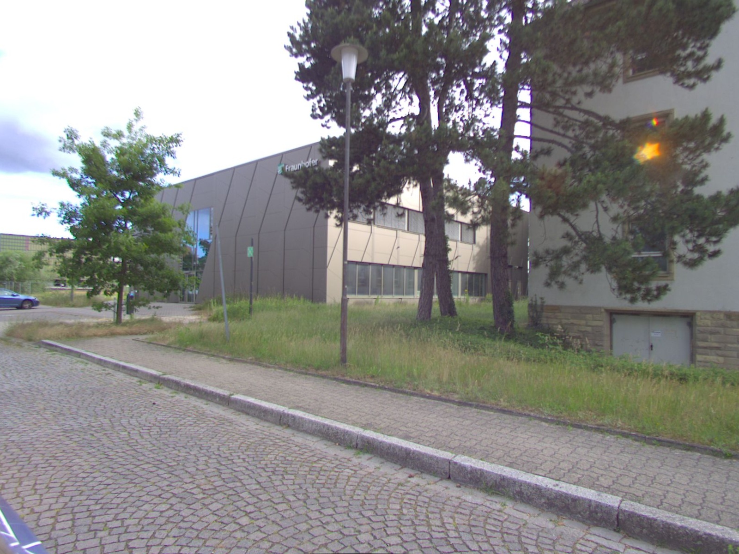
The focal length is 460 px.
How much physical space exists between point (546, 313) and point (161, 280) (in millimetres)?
14695

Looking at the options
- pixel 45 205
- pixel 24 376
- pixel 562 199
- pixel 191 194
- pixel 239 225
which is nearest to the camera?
pixel 24 376

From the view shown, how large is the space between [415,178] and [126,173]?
10568 millimetres

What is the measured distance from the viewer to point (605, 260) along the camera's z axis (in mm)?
10045

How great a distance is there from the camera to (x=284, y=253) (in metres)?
29.1

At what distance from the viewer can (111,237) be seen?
1692cm

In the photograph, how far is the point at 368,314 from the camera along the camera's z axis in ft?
74.5

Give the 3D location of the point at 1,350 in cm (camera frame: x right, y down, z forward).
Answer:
(-904, 175, 1111)

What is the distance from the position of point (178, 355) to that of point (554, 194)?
8566 mm

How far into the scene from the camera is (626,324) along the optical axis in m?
16.9

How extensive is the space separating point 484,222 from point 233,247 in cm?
2621

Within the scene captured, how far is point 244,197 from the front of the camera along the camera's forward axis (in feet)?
105

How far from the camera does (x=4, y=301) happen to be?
2960 cm

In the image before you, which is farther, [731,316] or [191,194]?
[191,194]

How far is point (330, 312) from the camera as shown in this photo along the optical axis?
20707mm

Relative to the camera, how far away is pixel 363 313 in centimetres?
2393

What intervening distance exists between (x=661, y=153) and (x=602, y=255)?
3251 millimetres

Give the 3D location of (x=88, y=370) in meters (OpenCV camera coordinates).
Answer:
(-5.52, 1.77, 8.92)

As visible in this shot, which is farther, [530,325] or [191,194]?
[191,194]

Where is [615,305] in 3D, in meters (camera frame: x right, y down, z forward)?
(8.85, 1.00, 16.80)

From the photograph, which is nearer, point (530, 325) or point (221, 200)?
point (530, 325)

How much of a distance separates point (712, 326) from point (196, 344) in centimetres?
1563

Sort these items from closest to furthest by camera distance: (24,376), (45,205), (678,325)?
(24,376) → (45,205) → (678,325)
